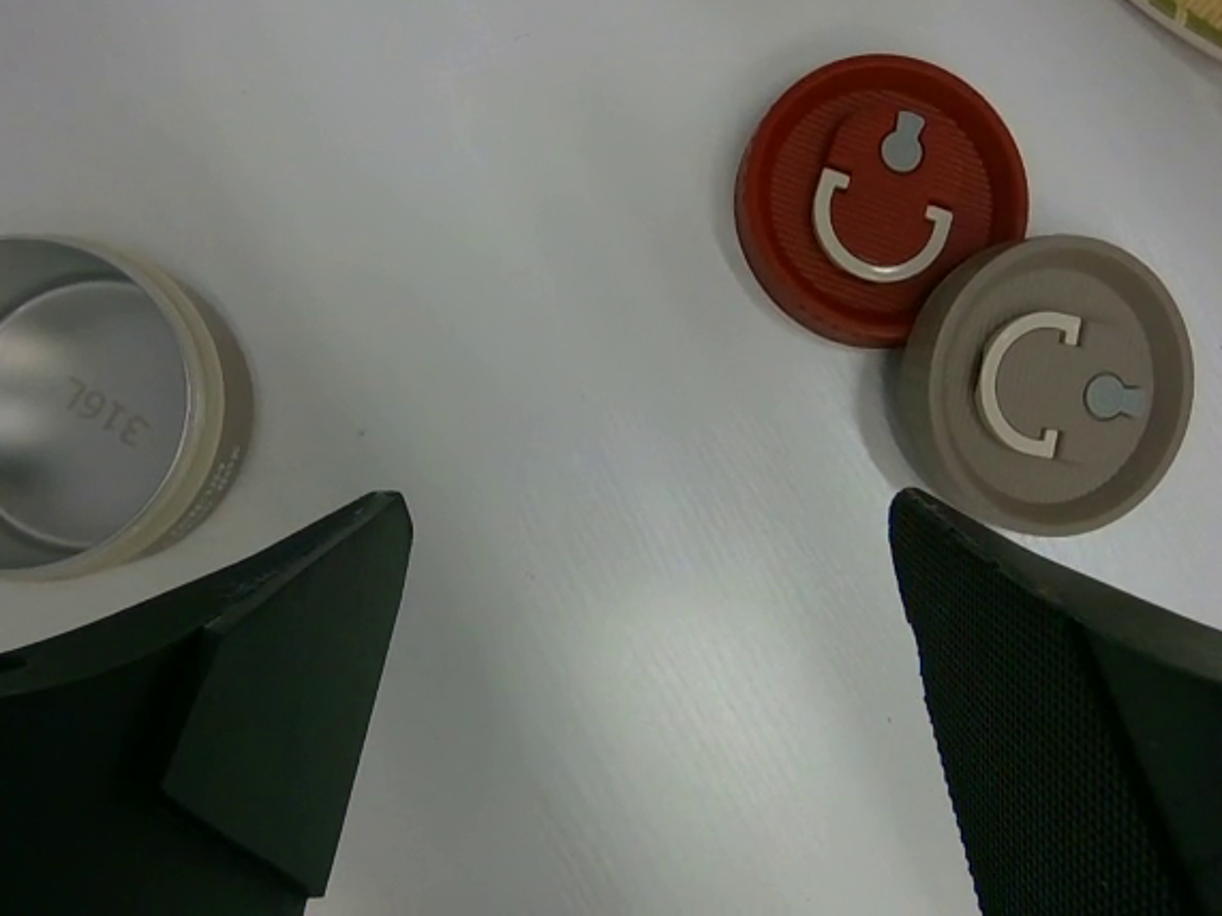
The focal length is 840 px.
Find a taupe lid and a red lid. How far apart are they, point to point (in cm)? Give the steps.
Taupe lid: at (1045, 369), depth ≈ 31.4 cm
Red lid: at (884, 172), depth ≈ 33.0 cm
Gap in the image plane ≈ 9.6 cm
Depth gap = 33.0 - 31.4 = 1.6 cm
Straight-line distance = sqrt(gap in the image plane^2 + depth gap^2) = sqrt(9.6^2 + 1.6^2) = 9.7 cm
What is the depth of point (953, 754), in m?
0.119
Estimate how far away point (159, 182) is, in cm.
32.5
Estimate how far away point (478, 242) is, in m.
0.332
